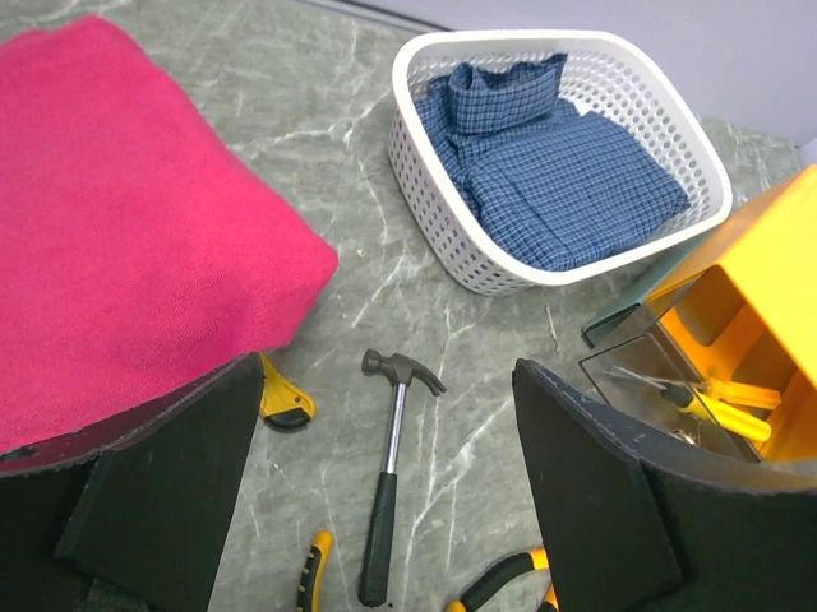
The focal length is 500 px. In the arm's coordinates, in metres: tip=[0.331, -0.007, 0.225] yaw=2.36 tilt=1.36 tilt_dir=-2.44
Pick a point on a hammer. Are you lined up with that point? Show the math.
Hammer: at (398, 369)
Spot straight below the gripper: (277, 467)
Gap right in the picture ≈ 0.077 m
Gap up in the picture ≈ 0.074 m
Picture right, in the arm's axes = (cos(yaw), sin(yaw)) = (cos(2.36), sin(2.36)) = (-0.710, 0.704)
Picture up, in the arm's axes = (-sin(yaw), cos(yaw)) = (-0.704, -0.710)
Move = gap right × picture right + gap up × picture up = 0.077 × (-0.710, 0.704) + 0.074 × (-0.704, -0.710) = (-0.107, 0.002) m
Goal = tip + move = (0.331, -0.007) + (-0.107, 0.002) = (0.224, -0.005) m
Distance to move = √((-0.107)² + 0.002²) = 0.107 m
Lined up (within 0.02 m)? 0.107 ≥ 0.02, so no
